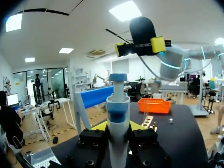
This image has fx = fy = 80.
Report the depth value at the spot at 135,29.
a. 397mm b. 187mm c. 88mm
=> b
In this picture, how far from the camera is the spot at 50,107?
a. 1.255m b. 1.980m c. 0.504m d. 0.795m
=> a
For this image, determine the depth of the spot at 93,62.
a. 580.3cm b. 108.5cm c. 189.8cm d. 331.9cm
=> a
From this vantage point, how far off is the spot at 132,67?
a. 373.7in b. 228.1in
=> b
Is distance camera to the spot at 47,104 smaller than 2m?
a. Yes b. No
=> a
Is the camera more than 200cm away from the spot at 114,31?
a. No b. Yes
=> b
